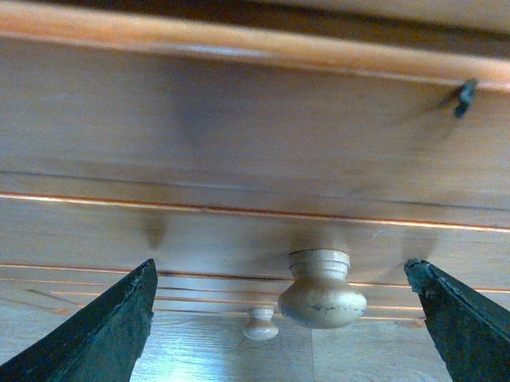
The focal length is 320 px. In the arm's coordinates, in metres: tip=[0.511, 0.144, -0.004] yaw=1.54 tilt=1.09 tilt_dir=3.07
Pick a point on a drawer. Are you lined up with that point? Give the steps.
Drawer: at (199, 230)
Spot straight below the gripper: (280, 265)
Error right in the picture ≈ -0.024 m
Error up in the picture ≈ 0.000 m
Picture right, in the arm's axes = (cos(yaw), sin(yaw)) = (cos(1.54), sin(1.54)) = (0.031, 1.000)
Picture up, in the arm's axes = (-sin(yaw), cos(yaw)) = (-1.000, 0.031)
Move = error right × picture right + error up × picture up = -0.024 × (0.031, 1.000) + 0.000 × (-1.000, 0.031) = (-0.001, -0.024) m
Target = tip + move = (0.511, 0.144) + (-0.001, -0.024) = (0.510, 0.120) m
Distance to move = √((-0.001)² + (-0.024)²) = 0.024 m
Lined up (within 0.02 m)? 0.024 ≥ 0.02, so no
